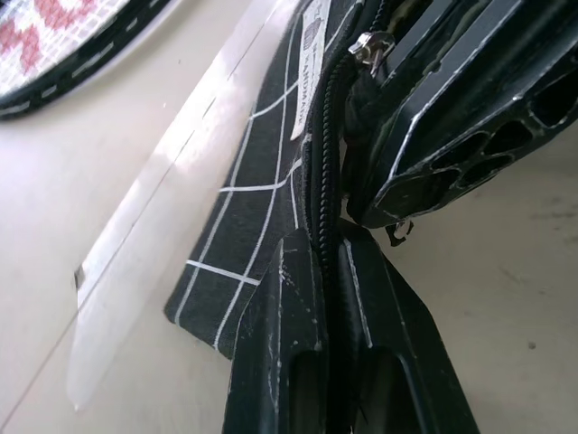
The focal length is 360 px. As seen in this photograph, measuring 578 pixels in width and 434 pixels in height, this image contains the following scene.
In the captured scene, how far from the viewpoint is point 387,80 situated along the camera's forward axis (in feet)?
0.249

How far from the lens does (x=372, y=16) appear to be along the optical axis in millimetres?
85

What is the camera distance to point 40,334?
0.187m

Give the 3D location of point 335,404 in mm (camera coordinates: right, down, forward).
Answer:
(8, 34, 64)

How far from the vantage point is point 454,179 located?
0.068 meters

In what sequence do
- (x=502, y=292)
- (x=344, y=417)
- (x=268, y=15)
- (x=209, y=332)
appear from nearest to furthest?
(x=344, y=417)
(x=502, y=292)
(x=209, y=332)
(x=268, y=15)

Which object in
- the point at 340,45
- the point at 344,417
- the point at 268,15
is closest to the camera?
the point at 344,417

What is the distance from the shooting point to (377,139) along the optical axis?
0.075 m

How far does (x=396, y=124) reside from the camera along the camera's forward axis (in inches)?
2.63

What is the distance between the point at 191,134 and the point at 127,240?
0.072 metres

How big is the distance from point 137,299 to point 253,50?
16.6 cm

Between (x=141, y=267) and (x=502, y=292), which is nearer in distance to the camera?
(x=502, y=292)

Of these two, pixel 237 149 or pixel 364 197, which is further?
pixel 237 149

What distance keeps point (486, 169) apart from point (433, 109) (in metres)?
0.016

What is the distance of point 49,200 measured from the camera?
0.231 meters

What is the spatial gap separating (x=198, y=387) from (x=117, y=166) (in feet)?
0.478

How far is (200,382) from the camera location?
147mm

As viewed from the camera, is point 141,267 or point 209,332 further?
point 141,267

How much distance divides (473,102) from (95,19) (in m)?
0.330

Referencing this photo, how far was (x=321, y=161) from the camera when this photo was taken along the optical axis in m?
0.081

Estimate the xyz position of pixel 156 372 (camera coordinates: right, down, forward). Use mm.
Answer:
(-58, 68, 156)

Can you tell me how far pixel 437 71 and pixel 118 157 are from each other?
0.214m

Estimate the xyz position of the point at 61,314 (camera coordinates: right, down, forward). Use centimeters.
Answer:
(-12.1, 5.1, 18.8)
